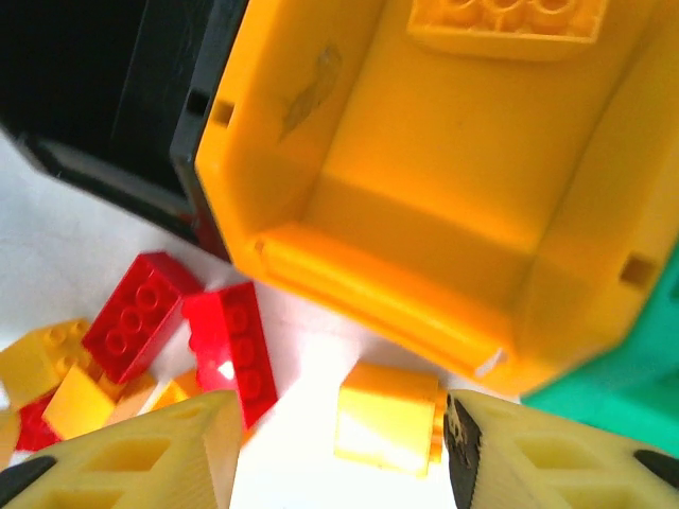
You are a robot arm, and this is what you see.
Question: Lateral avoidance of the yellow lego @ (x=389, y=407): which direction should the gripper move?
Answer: Left.

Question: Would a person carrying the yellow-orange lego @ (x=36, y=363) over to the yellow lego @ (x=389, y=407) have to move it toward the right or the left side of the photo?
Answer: Right.

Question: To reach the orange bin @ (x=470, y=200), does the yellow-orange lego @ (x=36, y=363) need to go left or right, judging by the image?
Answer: Right.

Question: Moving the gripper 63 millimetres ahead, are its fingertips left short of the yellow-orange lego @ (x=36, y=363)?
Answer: Yep.

